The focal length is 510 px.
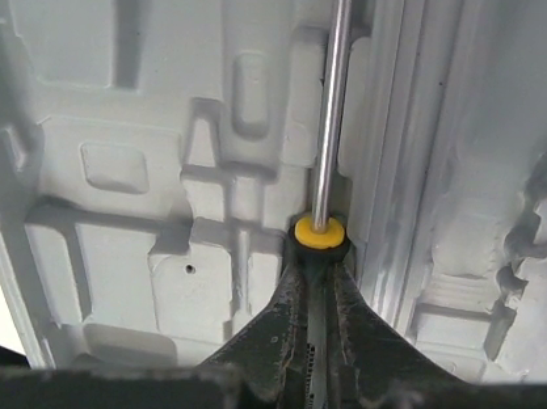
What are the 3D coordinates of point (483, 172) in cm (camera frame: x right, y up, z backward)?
(5.8, 0.9, -13.7)

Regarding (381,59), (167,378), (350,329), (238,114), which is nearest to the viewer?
(167,378)

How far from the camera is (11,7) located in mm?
129

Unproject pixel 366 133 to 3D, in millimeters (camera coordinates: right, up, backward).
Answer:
(23, 17, -124)

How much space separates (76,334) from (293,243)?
0.106 meters

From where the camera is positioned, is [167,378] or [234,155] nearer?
[167,378]

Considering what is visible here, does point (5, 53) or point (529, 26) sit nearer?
point (529, 26)

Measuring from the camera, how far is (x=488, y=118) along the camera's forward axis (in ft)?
0.422

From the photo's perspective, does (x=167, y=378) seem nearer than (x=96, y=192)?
Yes

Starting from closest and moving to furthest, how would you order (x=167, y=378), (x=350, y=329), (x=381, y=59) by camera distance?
(x=167, y=378)
(x=350, y=329)
(x=381, y=59)

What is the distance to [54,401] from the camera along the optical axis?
0.034m

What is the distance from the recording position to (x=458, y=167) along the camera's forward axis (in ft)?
0.451

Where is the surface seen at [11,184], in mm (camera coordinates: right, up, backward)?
(-78, 6, -161)

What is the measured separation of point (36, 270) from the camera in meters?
0.179

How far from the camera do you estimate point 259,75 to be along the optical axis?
0.136 m

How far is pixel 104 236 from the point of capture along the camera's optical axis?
0.565ft

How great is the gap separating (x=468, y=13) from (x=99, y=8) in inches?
3.30

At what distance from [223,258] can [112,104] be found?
5.4cm

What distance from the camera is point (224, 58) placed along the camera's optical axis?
0.136 m

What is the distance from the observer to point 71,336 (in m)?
0.201

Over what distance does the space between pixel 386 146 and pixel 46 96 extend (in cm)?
9.8

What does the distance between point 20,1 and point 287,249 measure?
9.1cm
